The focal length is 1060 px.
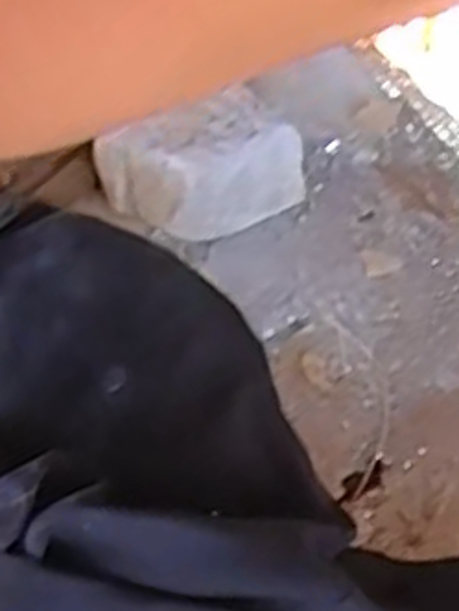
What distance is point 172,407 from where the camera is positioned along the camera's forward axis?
0.594m

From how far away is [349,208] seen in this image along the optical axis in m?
0.909

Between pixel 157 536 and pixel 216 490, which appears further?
pixel 216 490

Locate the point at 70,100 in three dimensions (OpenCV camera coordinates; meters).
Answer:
(-0.046, -0.060, 0.319)

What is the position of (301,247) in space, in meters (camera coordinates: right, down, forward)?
(0.059, -0.047, 0.877)

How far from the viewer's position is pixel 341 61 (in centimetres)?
102.8

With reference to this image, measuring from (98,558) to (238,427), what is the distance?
15.7cm

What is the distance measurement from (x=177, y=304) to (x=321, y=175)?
0.341m

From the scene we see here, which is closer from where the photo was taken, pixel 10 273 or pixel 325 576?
pixel 325 576

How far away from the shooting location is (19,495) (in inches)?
18.89

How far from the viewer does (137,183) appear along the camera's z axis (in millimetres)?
841

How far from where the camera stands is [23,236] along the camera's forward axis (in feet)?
2.020

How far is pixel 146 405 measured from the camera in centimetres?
58.4

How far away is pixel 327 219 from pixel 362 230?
31mm

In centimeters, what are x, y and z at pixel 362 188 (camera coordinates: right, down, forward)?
(11.5, -10.0, 93.0)

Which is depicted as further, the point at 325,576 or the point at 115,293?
the point at 115,293

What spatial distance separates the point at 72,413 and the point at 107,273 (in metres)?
0.104

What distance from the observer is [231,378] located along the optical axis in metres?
0.624

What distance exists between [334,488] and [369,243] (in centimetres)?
23.6

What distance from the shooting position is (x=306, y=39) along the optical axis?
0.953 feet

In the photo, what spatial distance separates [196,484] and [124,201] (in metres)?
0.352
